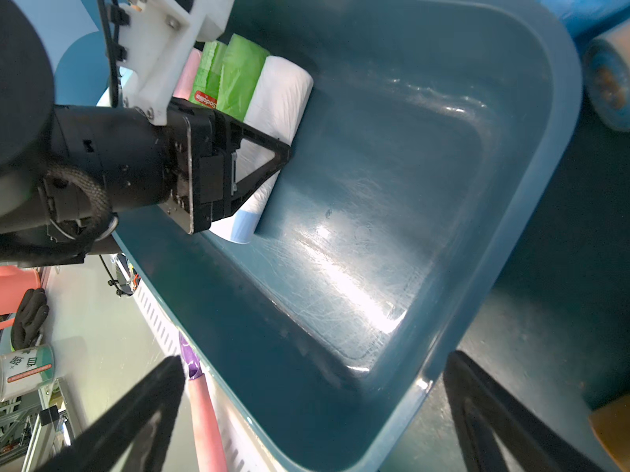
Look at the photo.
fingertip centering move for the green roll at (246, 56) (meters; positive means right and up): (-0.055, +0.108)
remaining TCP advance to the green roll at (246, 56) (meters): 0.205
